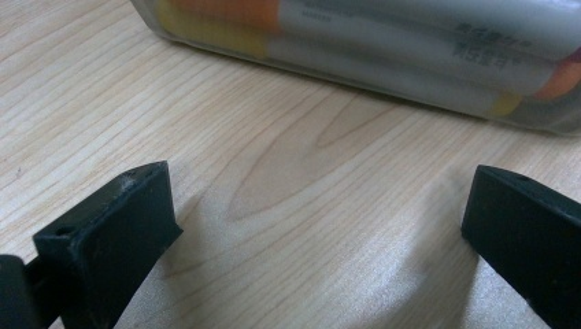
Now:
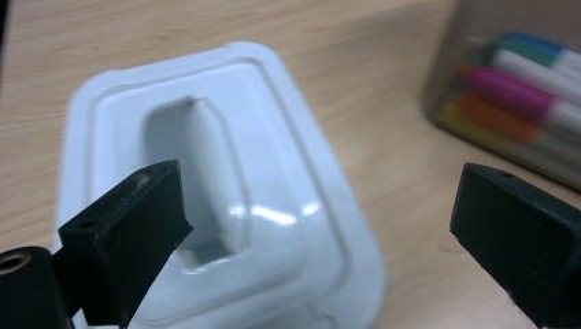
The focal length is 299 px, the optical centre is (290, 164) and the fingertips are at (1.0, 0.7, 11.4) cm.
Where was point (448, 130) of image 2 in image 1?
[190, 46]
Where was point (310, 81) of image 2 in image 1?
out of view
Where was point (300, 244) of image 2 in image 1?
out of view
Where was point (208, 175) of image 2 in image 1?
out of view
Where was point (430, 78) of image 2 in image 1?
out of view
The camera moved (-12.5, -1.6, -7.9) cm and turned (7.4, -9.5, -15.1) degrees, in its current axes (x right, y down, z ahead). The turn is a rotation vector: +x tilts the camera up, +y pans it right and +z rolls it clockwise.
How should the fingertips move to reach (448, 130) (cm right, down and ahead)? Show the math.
In image 1: (190, 46)
Lens distortion: small
Corrected for the turn = (190, 46) rotated by (-7.4, 9.5, 15.1) degrees = (272, 77)
Disparity in x = 272 - 448 = -176 px
Pixels from centre = 272 - 290 = -18 px
Depth = (focal length * move right - pixels from centre * move ahead) / disparity = (299 * (-12.5) - (-18) * (-7.9)) / (-176) = (-3737.5 - 142.2) / (-176) = -3879.7 / (-176) = 22.0 cm
Right of the camera = (x - centre x) * depth / focal length = (448 - 290) * 22.0 / 299 = 11.6 cm
Down from the camera = (y - centre y) * depth / focal length = (130 - 164) * 22.0 / 299 = -2.5 cm
Offset = (right, down, depth) - fingertips = (11.6, -2.5, 22.0) - (1.0, 0.7, 11.4) = (10.6, -3.2, 10.6) cm
Between the fingers? no
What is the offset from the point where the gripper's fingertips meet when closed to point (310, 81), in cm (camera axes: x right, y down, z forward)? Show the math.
In image 1: out of view, so can't triangulate
Estimated depth: about 25.0 cm
Right of the camera = (x - centre x) * depth / focal length = (310 - 290) * 25.0 / 299 = 1.7 cm
Down from the camera = (y - centre y) * depth / focal length = (81 - 164) * 25.0 / 299 = -6.9 cm
Offset = (right, down, depth) - fingertips = (1.7, -6.9, 25.0) - (1.0, 0.7, 11.4) = (0.7, -7.6, 13.6) cm
Between the fingers? no
